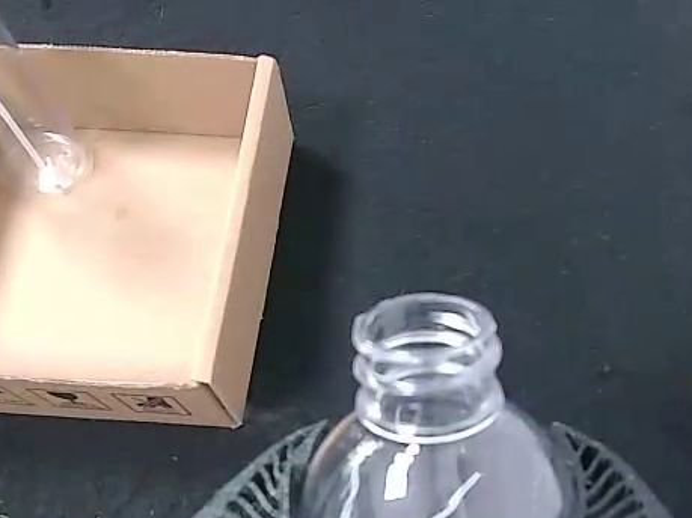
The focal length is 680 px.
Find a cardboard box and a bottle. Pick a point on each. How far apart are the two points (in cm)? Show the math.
Cardboard box: at (115, 292), depth ≈ 31.9 cm
Bottle: at (436, 503), depth ≈ 12.1 cm
Difference in the image plane ≈ 15.9 cm
Depth difference = 31.9 - 12.1 = 19.8 cm
Straight-line distance = √(difference in the image plane² + depth difference²) = √(15.9² + 19.8²) = 25.4 cm
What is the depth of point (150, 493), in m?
0.277
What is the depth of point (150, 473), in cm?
28.1
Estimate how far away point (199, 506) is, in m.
0.274
